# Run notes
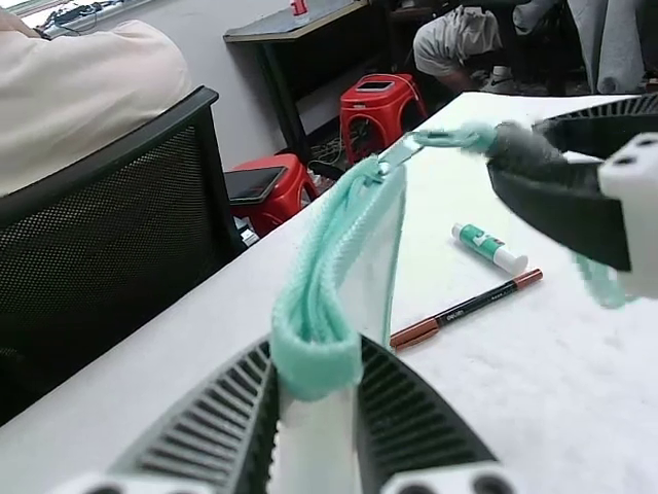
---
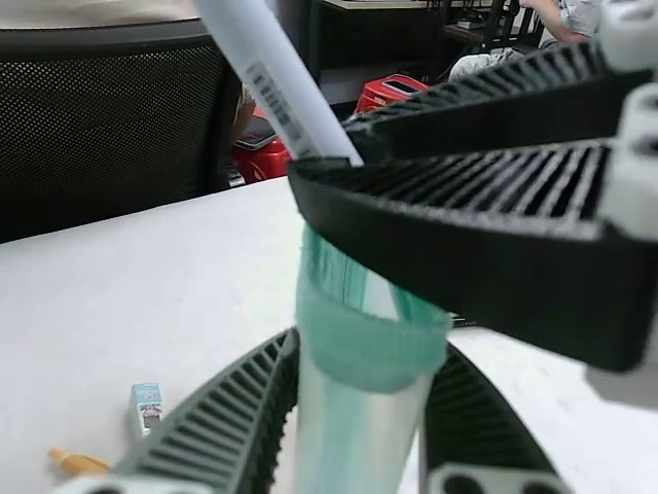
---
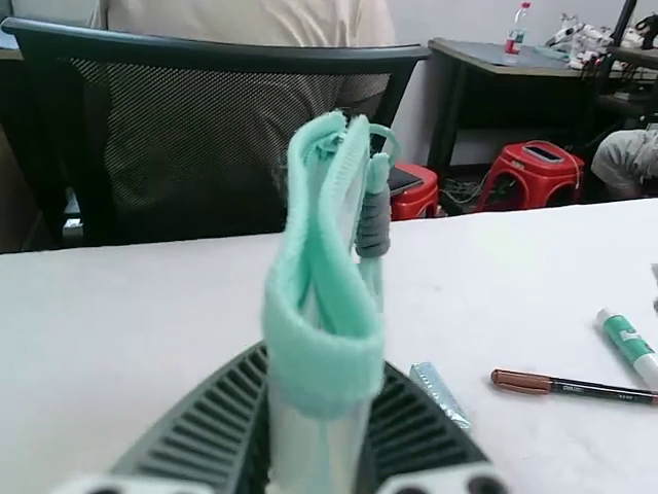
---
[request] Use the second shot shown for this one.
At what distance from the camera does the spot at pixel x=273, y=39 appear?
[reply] 9.7 centimeters
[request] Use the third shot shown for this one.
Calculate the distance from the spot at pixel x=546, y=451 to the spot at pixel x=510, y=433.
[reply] 2.2 centimeters
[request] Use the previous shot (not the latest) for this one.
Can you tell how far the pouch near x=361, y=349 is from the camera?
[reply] 8.9 centimeters
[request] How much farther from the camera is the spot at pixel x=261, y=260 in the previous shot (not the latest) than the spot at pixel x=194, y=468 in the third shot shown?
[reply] 33.9 centimeters
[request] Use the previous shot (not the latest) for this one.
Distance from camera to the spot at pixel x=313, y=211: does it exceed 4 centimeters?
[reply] yes
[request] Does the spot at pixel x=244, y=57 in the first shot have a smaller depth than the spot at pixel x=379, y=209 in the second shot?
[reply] no
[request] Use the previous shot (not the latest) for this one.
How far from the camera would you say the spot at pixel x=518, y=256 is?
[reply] 6.8 centimeters
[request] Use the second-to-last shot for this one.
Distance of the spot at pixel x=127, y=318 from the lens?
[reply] 36.7 centimeters
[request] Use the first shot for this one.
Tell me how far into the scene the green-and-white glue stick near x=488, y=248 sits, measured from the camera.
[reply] 42.6 centimeters
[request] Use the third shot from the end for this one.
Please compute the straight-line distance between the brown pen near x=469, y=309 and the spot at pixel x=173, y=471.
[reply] 33.0 centimeters
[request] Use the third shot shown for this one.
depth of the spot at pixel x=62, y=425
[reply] 28.8 centimeters
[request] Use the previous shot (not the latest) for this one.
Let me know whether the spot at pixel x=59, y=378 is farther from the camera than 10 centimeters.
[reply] yes
